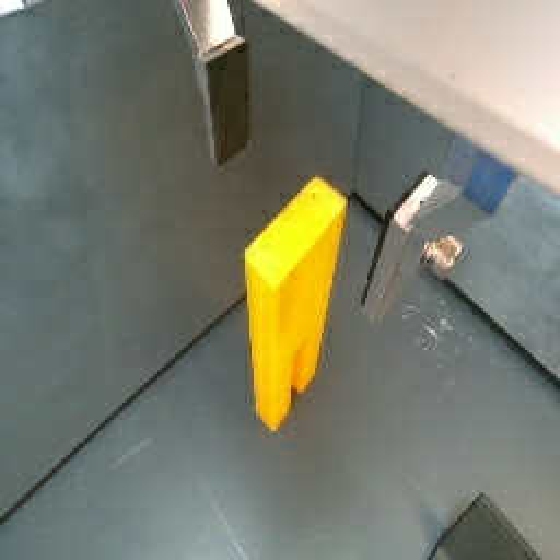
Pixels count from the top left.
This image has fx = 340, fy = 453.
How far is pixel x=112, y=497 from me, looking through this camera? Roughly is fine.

10 in

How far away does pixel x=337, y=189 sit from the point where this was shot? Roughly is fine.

14 in

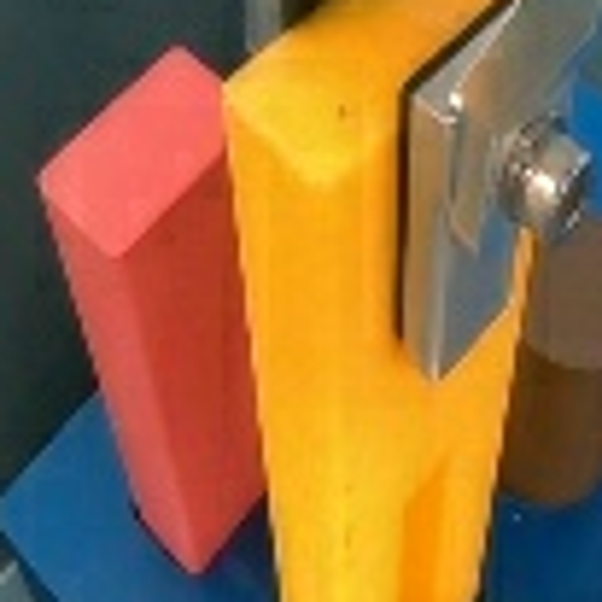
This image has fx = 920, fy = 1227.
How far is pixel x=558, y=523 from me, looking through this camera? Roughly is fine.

10 in

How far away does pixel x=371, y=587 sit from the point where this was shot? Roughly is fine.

7 in

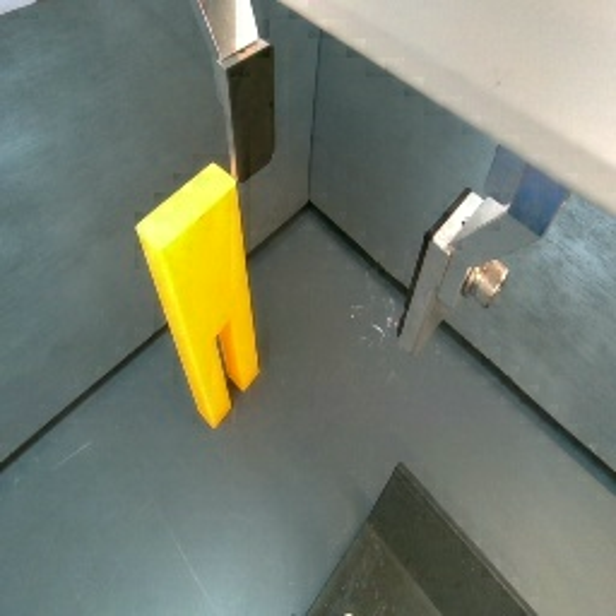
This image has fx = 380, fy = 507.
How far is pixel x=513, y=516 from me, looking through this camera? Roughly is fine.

11 in

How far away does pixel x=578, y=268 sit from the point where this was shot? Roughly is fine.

11 in

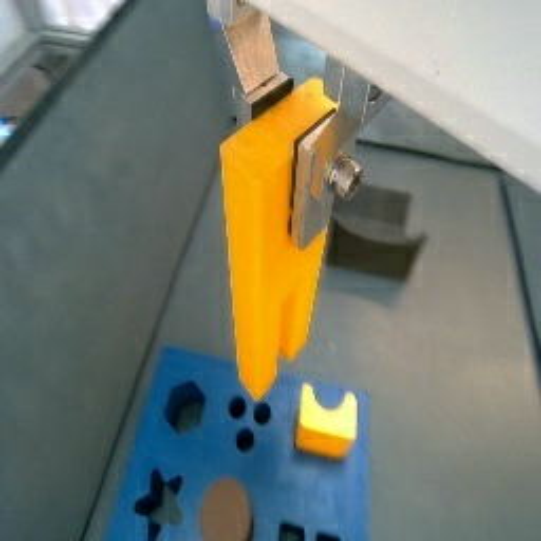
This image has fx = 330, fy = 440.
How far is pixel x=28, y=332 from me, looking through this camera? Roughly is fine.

13 in

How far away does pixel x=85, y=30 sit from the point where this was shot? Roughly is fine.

34 in

